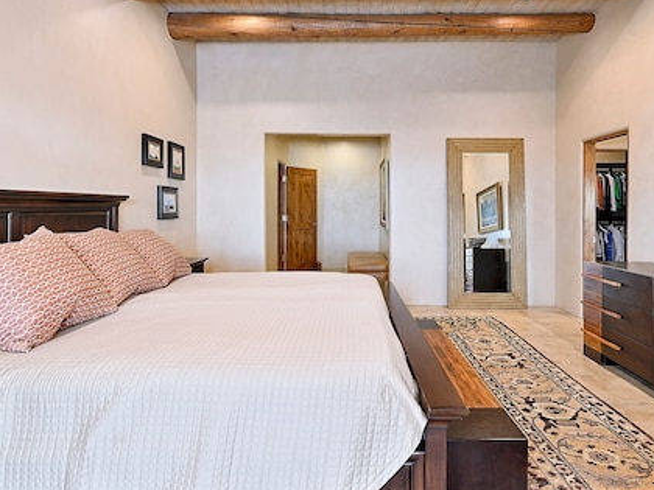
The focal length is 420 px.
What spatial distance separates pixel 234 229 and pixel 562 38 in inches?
167

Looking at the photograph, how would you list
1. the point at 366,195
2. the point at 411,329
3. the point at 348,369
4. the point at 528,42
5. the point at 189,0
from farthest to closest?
1. the point at 366,195
2. the point at 528,42
3. the point at 189,0
4. the point at 411,329
5. the point at 348,369

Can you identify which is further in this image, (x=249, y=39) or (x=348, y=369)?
(x=249, y=39)

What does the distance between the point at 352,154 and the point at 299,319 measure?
6.09 m

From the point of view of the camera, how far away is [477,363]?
310 centimetres

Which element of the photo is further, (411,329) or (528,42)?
(528,42)

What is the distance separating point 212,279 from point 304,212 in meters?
4.32

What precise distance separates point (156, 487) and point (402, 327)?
3.61 feet

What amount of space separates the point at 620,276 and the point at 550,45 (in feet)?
10.3

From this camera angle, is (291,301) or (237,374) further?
(291,301)

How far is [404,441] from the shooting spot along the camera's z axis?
1257 mm

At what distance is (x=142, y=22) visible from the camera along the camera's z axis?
140 inches

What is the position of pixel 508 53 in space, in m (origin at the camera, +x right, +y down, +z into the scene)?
(2.08, -2.20, 4.59)

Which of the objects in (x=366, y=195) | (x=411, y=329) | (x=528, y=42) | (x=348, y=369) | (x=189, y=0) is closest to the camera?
(x=348, y=369)

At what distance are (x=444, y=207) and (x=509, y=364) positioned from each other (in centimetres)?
217

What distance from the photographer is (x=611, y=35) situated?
11.8 ft

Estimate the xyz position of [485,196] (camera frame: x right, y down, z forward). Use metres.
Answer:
(1.85, -0.57, 4.80)

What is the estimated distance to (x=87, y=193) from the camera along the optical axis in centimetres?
280

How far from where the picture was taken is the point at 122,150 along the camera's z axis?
323cm

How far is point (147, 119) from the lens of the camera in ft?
11.8

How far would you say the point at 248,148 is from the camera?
482cm

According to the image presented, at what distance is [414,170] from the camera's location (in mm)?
4794

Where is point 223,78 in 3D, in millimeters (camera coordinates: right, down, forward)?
(-1161, -1906, 4742)
